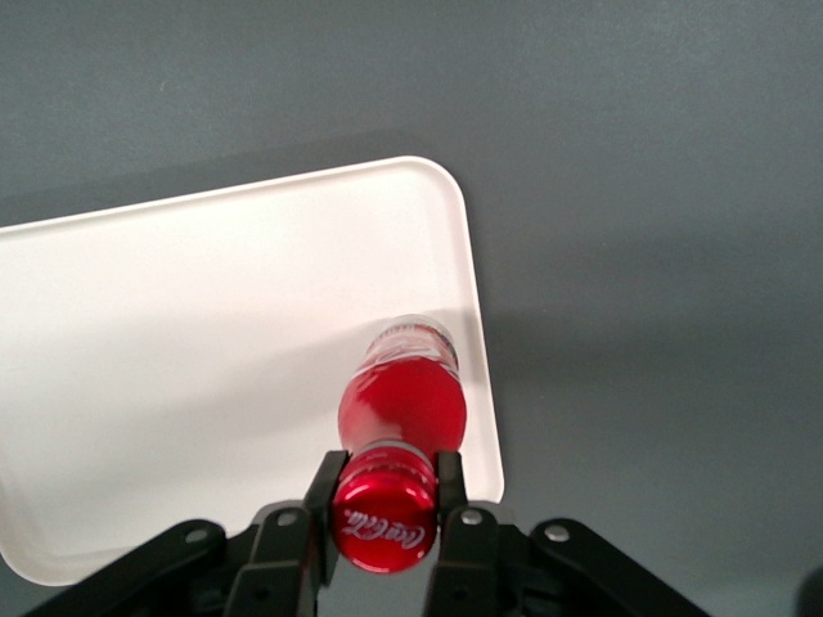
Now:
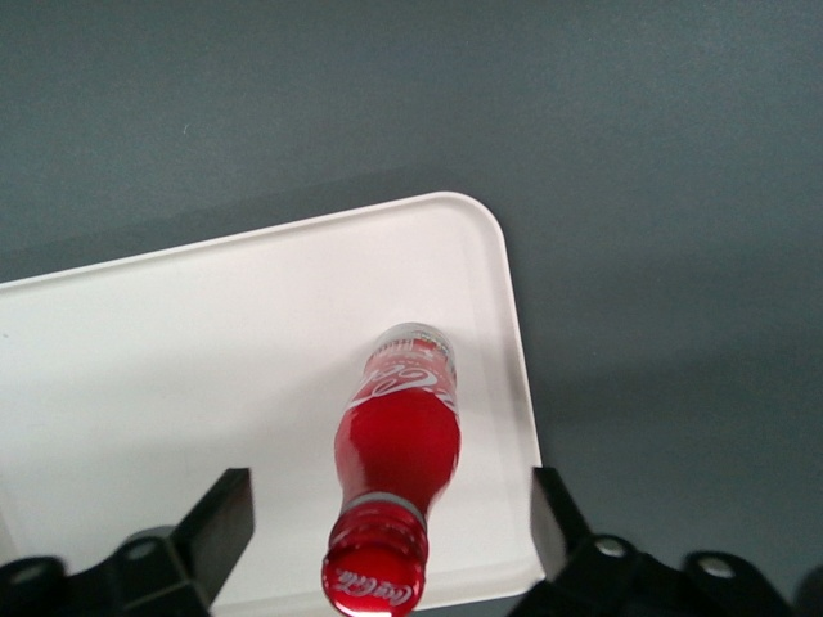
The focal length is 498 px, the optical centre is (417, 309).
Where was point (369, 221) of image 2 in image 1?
[340, 182]
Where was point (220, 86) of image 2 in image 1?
[197, 45]
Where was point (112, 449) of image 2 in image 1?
[94, 392]
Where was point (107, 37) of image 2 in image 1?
out of view
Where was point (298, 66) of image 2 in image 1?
[274, 28]
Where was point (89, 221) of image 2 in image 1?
[68, 173]
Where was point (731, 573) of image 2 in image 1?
on the gripper
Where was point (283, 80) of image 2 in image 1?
[259, 42]
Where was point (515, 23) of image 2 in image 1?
out of view
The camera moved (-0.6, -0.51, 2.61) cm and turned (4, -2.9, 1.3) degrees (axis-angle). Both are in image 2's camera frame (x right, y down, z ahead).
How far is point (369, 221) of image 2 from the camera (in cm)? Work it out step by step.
In image 1: (340, 182)
Lens distortion: small
Corrected for the turn = (340, 182) rotated by (-4, 2.9, -1.3) degrees = (364, 221)
Parallax in x = 364 - 369 = -5 px, too small to triangulate
Depth: about 29.7 cm
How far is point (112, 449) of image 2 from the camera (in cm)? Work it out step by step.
In image 1: (94, 392)
Lens distortion: small
Corrected for the turn = (94, 392) rotated by (-4, 2.9, -1.3) degrees = (127, 432)
Parallax in y = 432 - 449 = -17 px
Pixels from centre = 432 - 309 = 123 px
Depth = (focal length * move down - pixels from centre * move ahead) / parallax = (498 * (-0.51) - 123 * 2.61) / (-17) = (-253.98 - 321.03) / (-17) = -575.01 / (-17) = 33.8 cm
